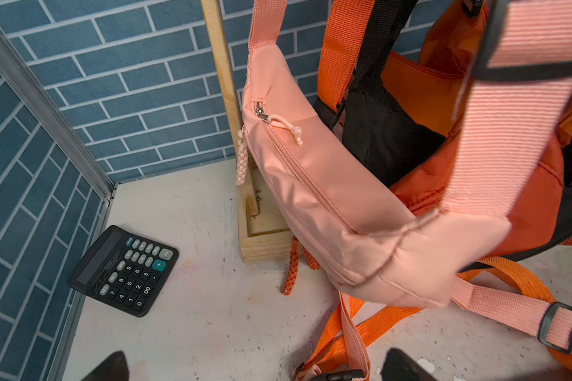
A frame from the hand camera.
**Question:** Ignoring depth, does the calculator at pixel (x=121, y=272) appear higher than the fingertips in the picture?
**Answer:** yes

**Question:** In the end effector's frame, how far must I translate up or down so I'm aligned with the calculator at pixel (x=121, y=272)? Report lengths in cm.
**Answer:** down: 20.2

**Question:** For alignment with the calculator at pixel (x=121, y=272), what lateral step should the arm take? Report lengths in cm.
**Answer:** left: 22.5

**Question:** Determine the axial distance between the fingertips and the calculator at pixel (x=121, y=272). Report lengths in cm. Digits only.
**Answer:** 28.0

